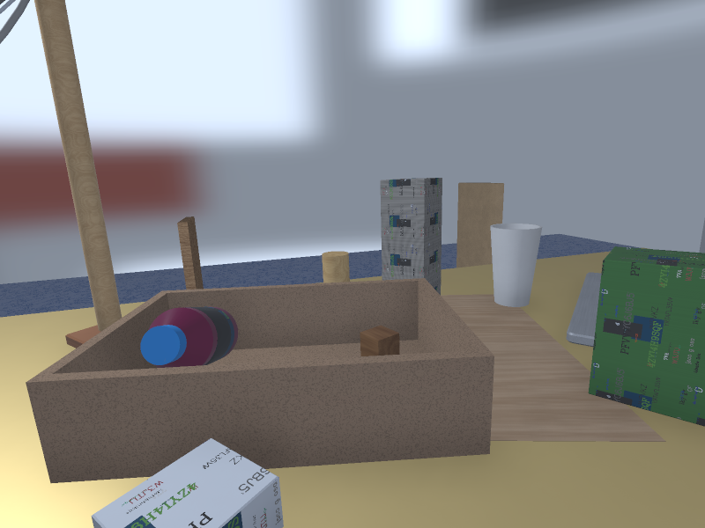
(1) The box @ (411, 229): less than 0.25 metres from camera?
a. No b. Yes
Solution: a
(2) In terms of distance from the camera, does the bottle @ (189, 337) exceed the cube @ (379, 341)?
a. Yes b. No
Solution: b
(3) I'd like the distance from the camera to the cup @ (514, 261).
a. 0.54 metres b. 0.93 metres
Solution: a
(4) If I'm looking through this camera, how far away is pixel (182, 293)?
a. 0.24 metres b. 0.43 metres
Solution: b
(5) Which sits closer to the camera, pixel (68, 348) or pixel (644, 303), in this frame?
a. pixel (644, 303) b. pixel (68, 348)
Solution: a
